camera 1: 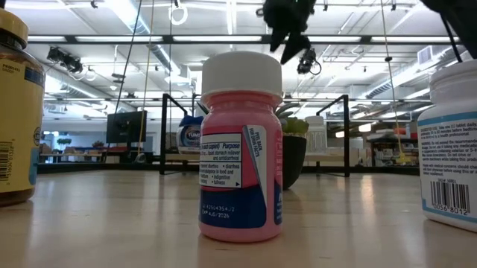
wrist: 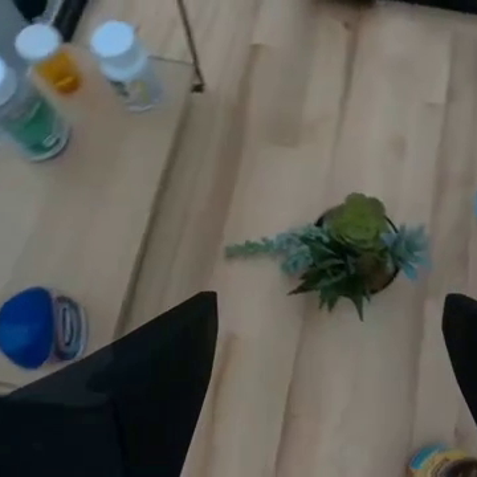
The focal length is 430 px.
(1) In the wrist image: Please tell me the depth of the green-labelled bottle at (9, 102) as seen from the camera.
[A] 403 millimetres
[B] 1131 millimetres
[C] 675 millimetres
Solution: A
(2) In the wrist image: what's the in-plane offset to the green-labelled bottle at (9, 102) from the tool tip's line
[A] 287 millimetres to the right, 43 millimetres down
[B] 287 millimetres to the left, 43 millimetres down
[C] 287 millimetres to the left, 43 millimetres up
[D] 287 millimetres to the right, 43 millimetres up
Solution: C
